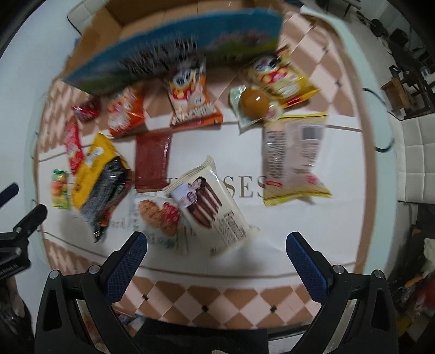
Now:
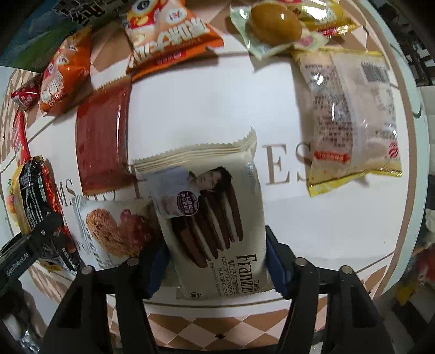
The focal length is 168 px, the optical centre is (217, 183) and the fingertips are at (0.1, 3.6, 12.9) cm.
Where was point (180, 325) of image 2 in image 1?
[177, 293]
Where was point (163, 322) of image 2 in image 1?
[165, 289]
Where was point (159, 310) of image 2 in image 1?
[165, 277]
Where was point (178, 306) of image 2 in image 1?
[179, 274]
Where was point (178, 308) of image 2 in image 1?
[179, 275]
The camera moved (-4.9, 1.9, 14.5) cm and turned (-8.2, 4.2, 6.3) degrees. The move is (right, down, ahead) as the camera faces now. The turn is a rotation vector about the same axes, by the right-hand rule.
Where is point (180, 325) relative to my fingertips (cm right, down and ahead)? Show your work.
Match in image 1: (177, 293)
Lens distortion: too large to triangulate
Depth ≈ 14.5 cm
Right of the camera ≈ -4.5 cm
Down from the camera ≈ 17.3 cm
From the fingertips = (right, down, depth) − fingertips = (-4.5, 17.3, 14.5) − (0.1, 3.6, 12.9) = (-4.6, 13.7, 1.6) cm
Between the fingers? no
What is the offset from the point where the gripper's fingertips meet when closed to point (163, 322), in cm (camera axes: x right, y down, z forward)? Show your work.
Match in image 1: (165, 289)
Lens distortion: too large to triangulate
Depth ≈ 14.5 cm
Right of the camera ≈ -6.7 cm
Down from the camera ≈ 17.1 cm
From the fingertips = (right, down, depth) − fingertips = (-6.7, 17.1, 14.5) − (0.1, 3.6, 12.9) = (-6.8, 13.5, 1.6) cm
Between the fingers? no
